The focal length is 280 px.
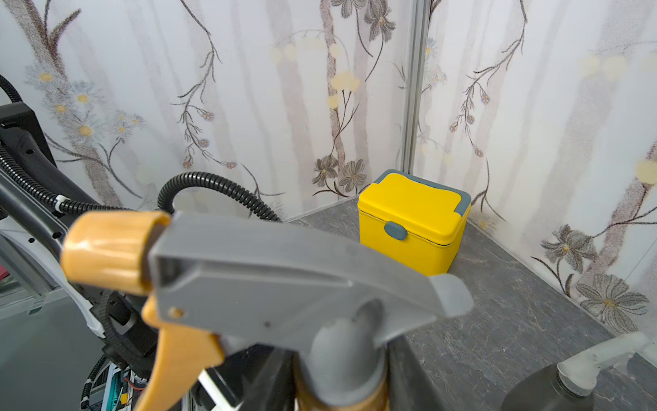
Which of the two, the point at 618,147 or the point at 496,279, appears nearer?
the point at 618,147

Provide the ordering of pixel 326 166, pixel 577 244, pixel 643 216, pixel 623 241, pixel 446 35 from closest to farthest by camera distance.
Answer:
pixel 643 216
pixel 623 241
pixel 577 244
pixel 446 35
pixel 326 166

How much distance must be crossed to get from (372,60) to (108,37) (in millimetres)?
579

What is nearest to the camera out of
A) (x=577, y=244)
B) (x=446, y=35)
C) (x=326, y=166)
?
(x=577, y=244)

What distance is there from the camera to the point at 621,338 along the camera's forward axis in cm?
29.5

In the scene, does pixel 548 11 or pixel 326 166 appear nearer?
pixel 548 11

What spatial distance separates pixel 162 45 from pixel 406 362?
684 mm

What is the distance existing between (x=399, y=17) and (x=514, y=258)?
0.627 meters

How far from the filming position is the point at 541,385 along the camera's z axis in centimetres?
35.3

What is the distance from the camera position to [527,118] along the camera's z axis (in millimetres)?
562

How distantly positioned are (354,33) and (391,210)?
0.432 meters

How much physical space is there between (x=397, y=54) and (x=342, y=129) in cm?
24.2

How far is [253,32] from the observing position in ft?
1.973

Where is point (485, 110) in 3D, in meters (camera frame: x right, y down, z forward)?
(0.374, -0.210, 0.640)

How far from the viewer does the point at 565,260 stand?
569 millimetres

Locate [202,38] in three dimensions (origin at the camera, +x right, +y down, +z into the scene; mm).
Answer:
(-261, -325, 575)

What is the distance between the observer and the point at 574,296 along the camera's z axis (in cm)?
57.1

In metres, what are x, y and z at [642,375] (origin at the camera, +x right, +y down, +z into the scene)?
(0.509, 0.257, 0.446)

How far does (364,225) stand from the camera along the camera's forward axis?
63.9cm

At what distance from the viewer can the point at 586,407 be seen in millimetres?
322

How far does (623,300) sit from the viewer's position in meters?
0.493

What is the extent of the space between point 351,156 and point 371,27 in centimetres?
33.2

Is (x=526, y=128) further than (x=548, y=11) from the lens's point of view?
Yes
